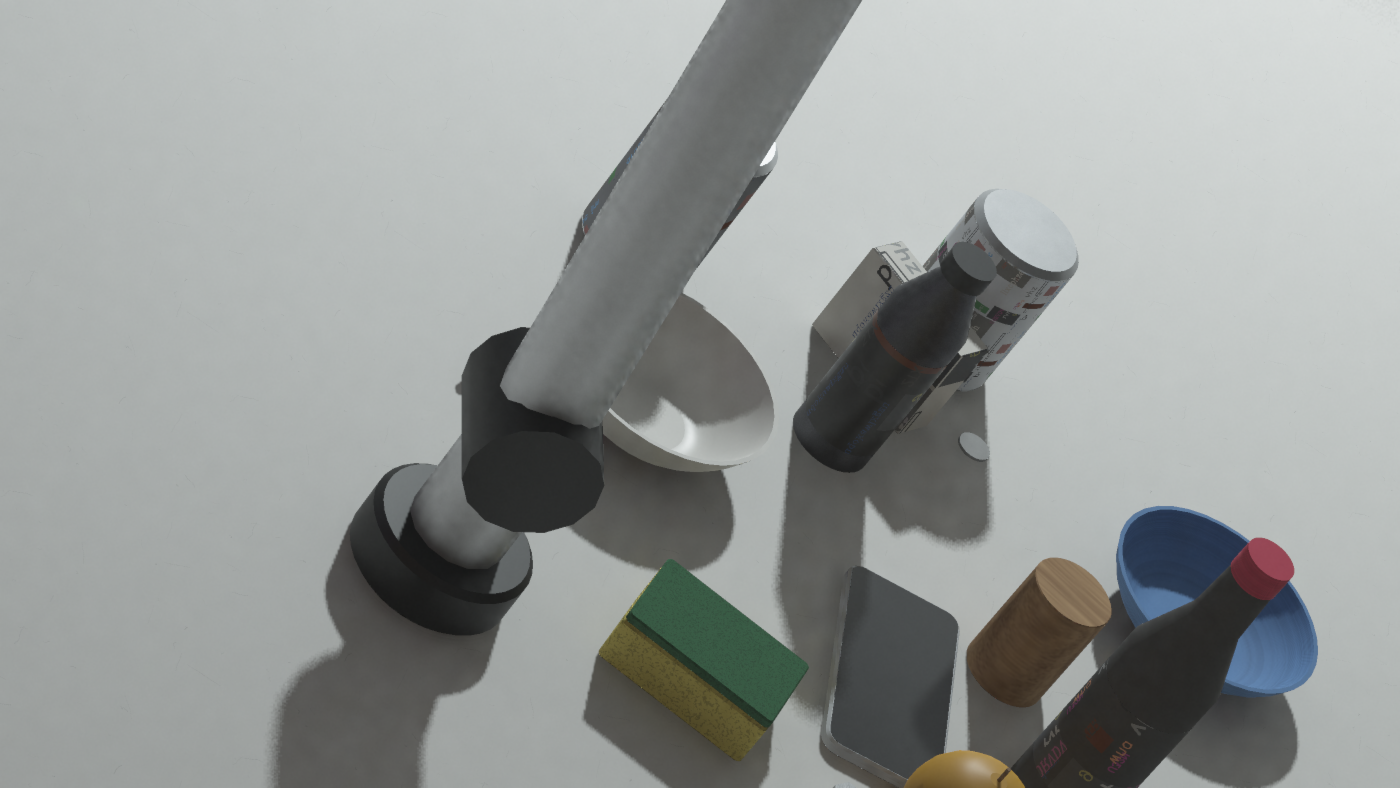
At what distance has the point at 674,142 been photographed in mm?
2696

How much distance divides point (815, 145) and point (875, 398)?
0.992 ft

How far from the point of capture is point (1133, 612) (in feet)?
10.456

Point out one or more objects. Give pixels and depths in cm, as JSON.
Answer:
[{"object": "coin", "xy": [973, 447], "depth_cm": 325.9}, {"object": "bottle", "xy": [893, 361], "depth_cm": 312.0}]

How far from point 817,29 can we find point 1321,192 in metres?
1.105

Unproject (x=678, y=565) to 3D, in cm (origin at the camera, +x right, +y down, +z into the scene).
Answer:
(-1.2, 9.4, 297.2)

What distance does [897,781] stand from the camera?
3.000 metres

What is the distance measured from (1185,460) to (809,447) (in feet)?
1.031

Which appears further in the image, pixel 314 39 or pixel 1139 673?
pixel 314 39

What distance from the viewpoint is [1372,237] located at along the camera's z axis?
3.675m

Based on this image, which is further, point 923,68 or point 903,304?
point 923,68

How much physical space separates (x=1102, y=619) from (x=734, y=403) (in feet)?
0.810

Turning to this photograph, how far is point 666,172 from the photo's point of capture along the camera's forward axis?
8.873 ft

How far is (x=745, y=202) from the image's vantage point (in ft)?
10.375

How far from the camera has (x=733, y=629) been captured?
9.711 ft

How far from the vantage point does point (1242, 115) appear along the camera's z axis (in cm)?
369.3

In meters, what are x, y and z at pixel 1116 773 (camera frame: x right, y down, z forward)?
(0.230, 0.209, 2.989)
